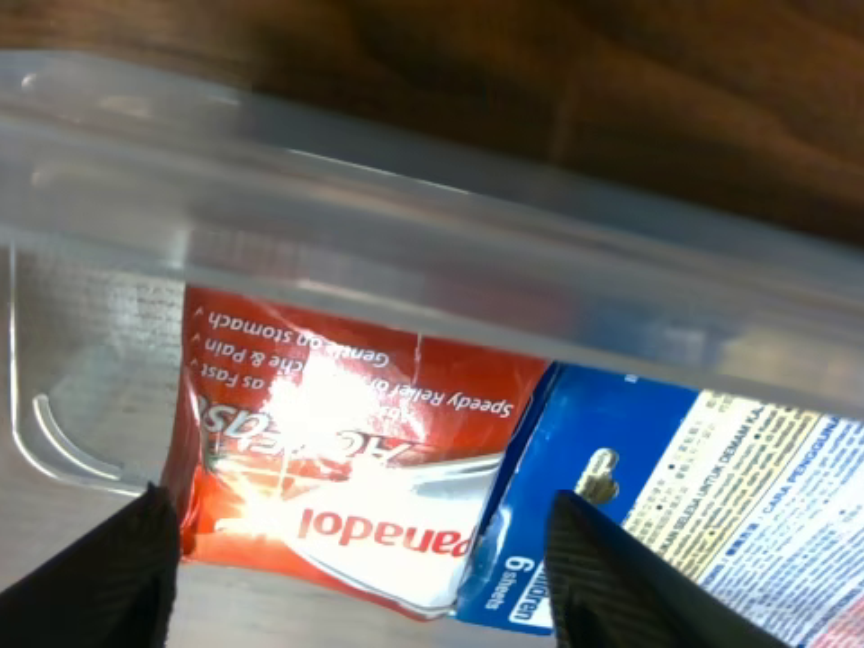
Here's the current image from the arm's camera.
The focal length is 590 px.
- Which way is the blue box at pixel (728, 504), left or right of the gripper jaws?
- Right.
- Along the gripper's pointing direction, would the blue box at pixel (728, 504) lie beyond a 1.9 centimetres advance? True or false?
- True.
- How far must the end effector travel sideways and vertically to aim directly at the red box at pixel (333, 470)?
- 0.5 centimetres to the left and 0.0 centimetres up.
- Given the gripper's current pointing direction, how far ahead of the fingertips is the red box at pixel (333, 470)?
- 1.6 centimetres.
